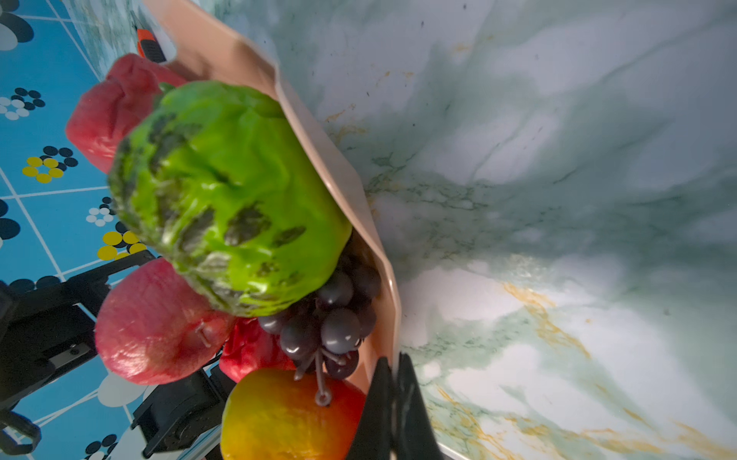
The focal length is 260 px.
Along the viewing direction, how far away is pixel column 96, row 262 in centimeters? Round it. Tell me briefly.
Approximately 53 cm.
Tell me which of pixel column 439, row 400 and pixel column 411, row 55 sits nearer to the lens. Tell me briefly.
Pixel column 411, row 55.
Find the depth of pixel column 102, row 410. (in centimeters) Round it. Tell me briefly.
About 53 cm from the camera.
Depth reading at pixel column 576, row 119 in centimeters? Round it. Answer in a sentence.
Pixel column 576, row 119 sits about 9 cm away.
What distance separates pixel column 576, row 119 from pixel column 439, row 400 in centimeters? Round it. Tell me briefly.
Looks like 18 cm.
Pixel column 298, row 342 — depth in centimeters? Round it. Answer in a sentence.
The depth is 11 cm.
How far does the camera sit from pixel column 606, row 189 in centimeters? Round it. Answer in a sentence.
I'd estimate 9 cm.
